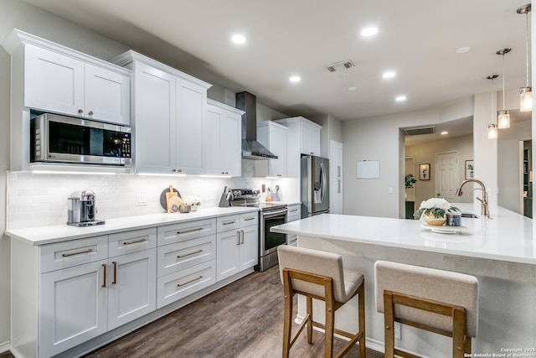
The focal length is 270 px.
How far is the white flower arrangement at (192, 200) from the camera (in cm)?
336.9
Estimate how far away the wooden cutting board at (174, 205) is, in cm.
325.6
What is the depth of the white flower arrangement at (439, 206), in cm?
196.3
